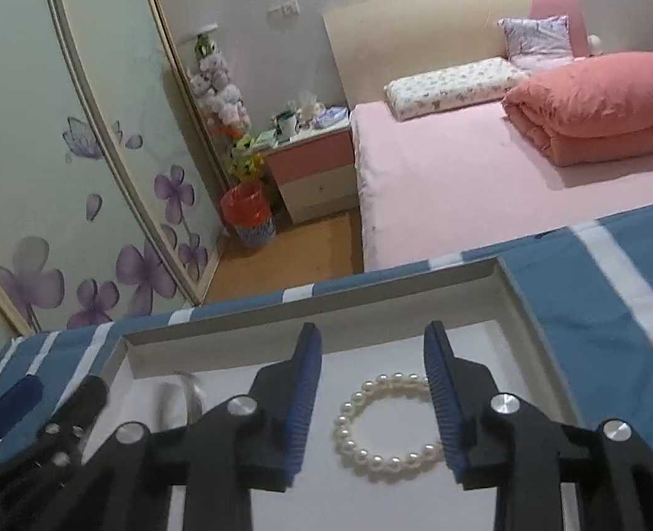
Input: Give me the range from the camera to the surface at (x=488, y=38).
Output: 63.4 in.
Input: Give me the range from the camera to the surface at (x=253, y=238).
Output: 77.5 in.
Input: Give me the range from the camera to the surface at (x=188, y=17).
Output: 67.1 in.
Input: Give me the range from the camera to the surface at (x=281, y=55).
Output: 72.2 in.
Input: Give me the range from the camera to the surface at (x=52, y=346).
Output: 16.0 in.
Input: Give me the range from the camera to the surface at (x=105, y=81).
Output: 49.9 in.
